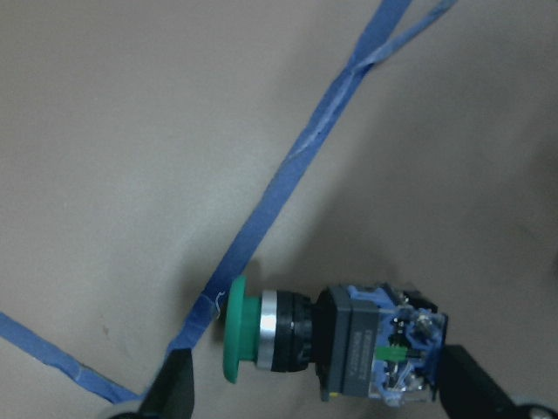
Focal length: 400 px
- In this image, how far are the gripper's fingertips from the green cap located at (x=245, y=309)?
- 3.7 cm.
